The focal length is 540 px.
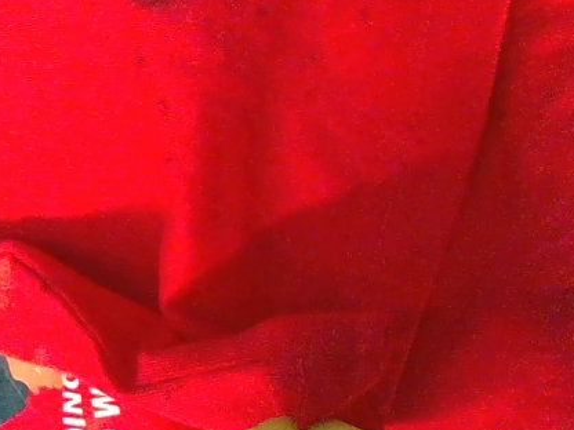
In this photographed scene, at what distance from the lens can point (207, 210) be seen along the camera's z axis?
0.138 metres

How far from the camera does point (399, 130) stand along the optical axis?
0.120 meters

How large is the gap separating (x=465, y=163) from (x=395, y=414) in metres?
0.059

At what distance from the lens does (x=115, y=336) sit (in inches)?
5.72

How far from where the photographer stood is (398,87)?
119 millimetres

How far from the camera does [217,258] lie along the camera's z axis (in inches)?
5.45

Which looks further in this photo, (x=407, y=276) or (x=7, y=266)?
(x=7, y=266)

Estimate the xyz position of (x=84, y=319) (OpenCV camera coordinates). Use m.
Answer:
(-0.056, 0.029, 0.149)

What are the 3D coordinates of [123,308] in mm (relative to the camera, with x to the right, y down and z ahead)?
(-46, 26, 151)

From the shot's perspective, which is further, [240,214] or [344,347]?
[240,214]

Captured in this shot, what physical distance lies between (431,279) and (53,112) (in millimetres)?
119

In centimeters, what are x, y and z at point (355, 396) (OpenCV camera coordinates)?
(1.4, 3.6, 10.6)

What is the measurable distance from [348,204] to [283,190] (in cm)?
1.7

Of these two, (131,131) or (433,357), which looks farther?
(131,131)

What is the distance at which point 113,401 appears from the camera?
158 millimetres

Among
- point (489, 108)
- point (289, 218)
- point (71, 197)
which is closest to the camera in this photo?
point (489, 108)

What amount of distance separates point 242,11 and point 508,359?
0.325 feet

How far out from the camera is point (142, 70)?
5.74 inches

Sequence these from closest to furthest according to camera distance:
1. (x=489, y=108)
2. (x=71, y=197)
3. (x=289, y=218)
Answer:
(x=489, y=108), (x=289, y=218), (x=71, y=197)

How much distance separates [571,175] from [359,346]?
0.055 meters

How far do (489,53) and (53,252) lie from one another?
0.133 meters

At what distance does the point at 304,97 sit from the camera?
0.129m

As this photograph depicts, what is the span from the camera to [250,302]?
13.6cm
